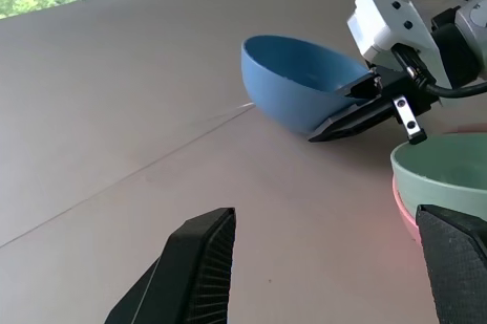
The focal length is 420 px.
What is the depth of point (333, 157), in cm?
35.9
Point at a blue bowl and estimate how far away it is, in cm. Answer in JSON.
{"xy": [288, 85], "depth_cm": 32.0}
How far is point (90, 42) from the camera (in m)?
0.494
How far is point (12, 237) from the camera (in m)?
0.275
